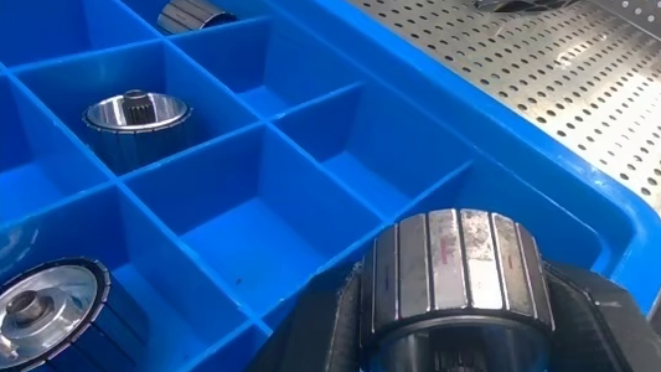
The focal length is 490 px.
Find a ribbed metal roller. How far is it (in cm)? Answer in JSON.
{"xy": [456, 311], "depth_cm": 7.7}
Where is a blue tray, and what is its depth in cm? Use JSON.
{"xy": [335, 132], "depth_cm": 20.2}
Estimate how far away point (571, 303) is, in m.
0.08
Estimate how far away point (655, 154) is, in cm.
33.6
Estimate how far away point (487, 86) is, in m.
0.33
